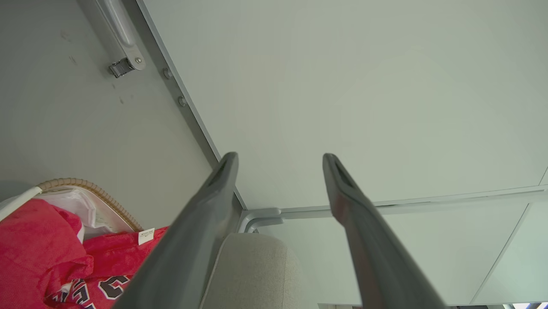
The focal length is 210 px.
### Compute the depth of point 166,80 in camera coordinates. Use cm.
Close to 70.6 cm.

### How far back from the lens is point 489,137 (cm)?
Somewhere near 62.4 cm.

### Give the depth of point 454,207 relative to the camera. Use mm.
It's 810 mm away.

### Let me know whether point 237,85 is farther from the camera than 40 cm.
yes

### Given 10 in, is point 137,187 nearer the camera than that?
no

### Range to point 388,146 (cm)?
Point 388,146 sits about 70.1 cm away.

